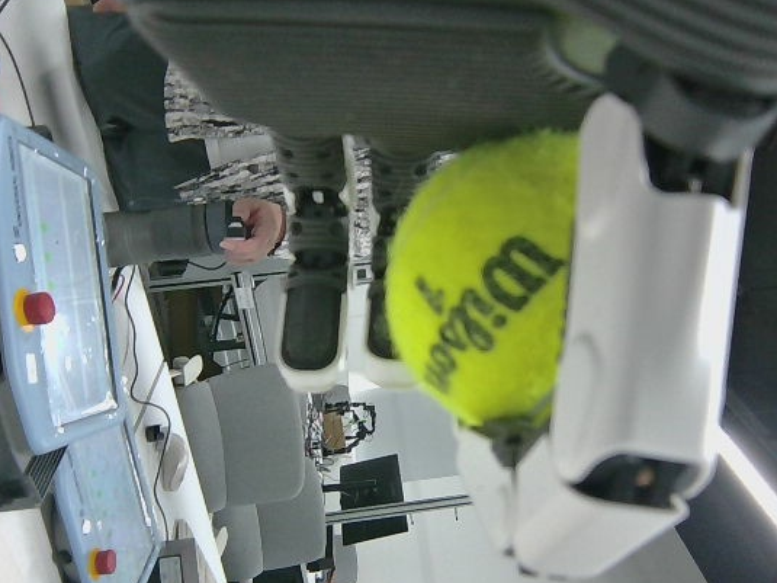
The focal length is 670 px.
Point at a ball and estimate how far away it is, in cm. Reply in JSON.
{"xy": [479, 263], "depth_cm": 10.3}
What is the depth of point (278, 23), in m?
0.08
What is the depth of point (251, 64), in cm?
8.7
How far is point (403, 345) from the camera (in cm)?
11.8
